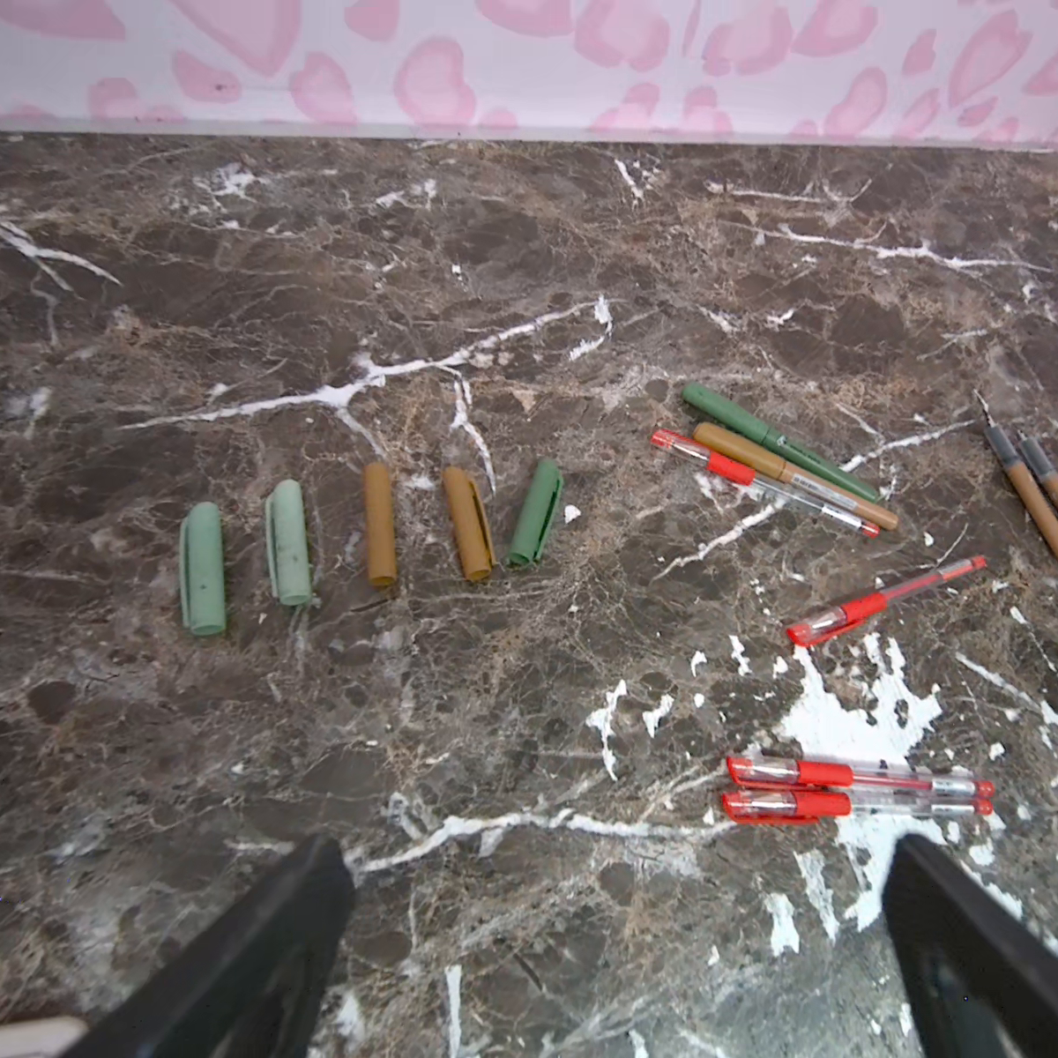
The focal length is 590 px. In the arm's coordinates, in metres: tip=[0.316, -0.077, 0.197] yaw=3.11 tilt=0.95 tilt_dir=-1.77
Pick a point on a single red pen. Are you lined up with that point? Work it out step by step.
Single red pen: at (873, 604)
Where the gripper would land if lowered straight down: (517, 848)
Gap right in the picture ≈ 0.193 m
Gap up in the picture ≈ 0.116 m
Picture right, in the arm's axes = (cos(yaw), sin(yaw)) = (cos(3.11), sin(3.11)) = (-1.000, 0.032)
Picture up, in the arm's axes = (-sin(yaw), cos(yaw)) = (-0.032, -1.000)
Move = gap right × picture right + gap up × picture up = 0.193 × (-1.000, 0.032) + 0.116 × (-0.032, -1.000) = (-0.197, -0.110) m
Target = tip + move = (0.316, -0.077) + (-0.197, -0.110) = (0.119, -0.187) m
Length of the move = √((-0.197)² + (-0.110)²) = 0.226 m
Lined up (within 0.02 m)? 0.226 ≥ 0.02, so no
